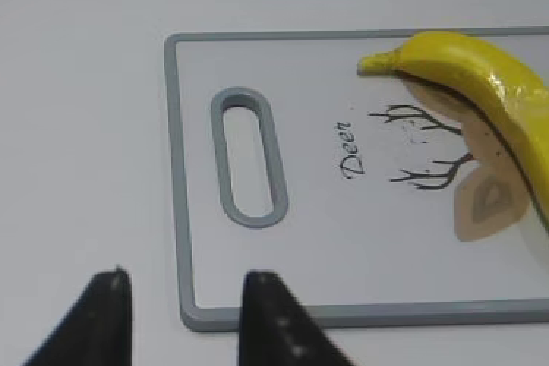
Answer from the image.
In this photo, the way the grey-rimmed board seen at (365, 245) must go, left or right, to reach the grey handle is left.
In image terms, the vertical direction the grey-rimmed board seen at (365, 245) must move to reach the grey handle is up.
